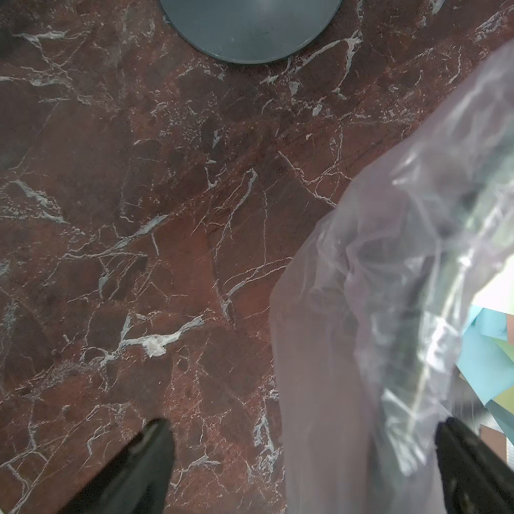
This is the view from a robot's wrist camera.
**The gripper needs to line up with the blue sticky note located at 490,371; what side-to-side move does that take?**
Right: 13.3 cm.

**Along the viewing direction, how far away is the blue sticky note located at 490,371?**
About 23.7 cm.

